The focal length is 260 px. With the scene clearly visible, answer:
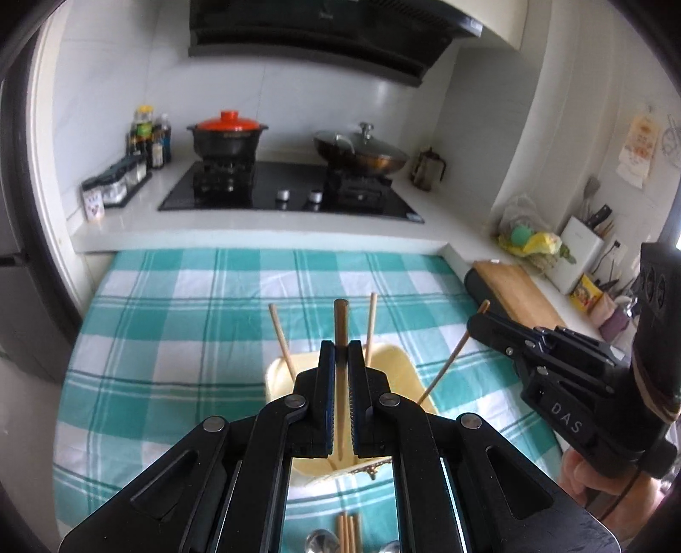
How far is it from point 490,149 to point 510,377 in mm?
767

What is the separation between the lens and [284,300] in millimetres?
485

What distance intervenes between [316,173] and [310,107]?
294 mm

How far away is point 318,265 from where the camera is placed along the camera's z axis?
0.58 metres

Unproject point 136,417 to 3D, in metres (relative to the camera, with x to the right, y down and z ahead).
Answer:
(-0.280, 0.188, 0.247)

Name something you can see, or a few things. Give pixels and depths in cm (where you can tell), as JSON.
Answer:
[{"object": "wok", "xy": [361, 149], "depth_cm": 66.5}, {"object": "wooden chopstick", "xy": [340, 323]}, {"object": "cream utensil holder", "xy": [408, 366], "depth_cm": 28.4}, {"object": "red-lidded pot", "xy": [227, 136], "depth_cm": 58.5}, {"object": "teal checked cloth", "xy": [170, 323], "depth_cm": 38.1}]

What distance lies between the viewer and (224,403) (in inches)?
12.29

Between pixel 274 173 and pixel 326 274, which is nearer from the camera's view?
pixel 326 274

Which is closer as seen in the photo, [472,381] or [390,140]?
[472,381]

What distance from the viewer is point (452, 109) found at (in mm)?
888

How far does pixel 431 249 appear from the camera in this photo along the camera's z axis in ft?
2.33

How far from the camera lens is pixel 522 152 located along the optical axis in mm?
645

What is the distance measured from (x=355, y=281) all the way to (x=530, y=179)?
2.549ft

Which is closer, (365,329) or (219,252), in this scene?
(365,329)

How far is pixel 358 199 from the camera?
777 millimetres

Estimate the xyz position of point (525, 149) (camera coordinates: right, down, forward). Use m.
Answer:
(0.628, -0.444, 0.637)

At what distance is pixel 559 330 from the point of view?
140 millimetres

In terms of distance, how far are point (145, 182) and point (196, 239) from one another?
16.10 inches
